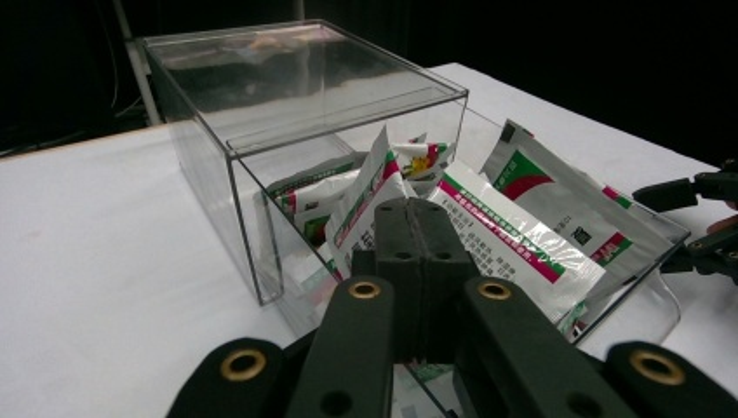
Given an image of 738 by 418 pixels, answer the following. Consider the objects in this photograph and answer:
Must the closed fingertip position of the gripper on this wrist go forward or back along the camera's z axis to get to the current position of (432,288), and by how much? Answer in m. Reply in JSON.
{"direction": "back", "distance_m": 0.034}

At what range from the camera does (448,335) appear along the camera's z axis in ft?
0.266

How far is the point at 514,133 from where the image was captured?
0.601ft

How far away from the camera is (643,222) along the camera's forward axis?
15.3 cm

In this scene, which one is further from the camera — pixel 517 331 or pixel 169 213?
pixel 169 213

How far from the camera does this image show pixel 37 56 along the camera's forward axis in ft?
3.939

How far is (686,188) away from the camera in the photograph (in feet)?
1.002

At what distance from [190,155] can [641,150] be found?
0.465m

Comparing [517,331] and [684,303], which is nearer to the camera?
[517,331]

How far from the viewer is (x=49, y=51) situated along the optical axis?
3.913ft

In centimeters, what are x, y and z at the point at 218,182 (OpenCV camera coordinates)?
(-8.2, -1.5, 20.4)

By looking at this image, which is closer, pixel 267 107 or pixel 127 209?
pixel 127 209

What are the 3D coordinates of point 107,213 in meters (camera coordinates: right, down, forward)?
(-0.206, 0.003, 0.294)

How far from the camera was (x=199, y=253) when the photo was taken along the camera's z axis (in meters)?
0.268

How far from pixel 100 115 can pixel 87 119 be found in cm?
5.3

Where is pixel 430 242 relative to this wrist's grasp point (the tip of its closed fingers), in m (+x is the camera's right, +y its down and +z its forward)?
(0.005, 0.000, -0.027)

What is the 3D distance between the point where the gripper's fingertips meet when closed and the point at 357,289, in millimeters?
43

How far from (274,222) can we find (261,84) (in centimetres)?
21.9

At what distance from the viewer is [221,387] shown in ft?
0.167

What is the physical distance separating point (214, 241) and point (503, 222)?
0.212 m

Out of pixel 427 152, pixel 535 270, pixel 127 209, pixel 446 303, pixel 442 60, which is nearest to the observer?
pixel 446 303

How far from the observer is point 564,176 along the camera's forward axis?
171 millimetres

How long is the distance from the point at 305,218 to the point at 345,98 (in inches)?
7.89

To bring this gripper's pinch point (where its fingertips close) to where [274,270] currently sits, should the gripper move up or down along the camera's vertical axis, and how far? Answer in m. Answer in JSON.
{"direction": "down", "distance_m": 0.027}

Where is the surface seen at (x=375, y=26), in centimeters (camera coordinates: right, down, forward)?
(3.2, -99.5, 205.5)

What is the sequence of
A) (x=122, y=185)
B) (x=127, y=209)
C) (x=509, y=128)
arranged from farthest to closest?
(x=122, y=185) > (x=127, y=209) > (x=509, y=128)

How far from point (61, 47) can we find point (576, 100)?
1589 millimetres
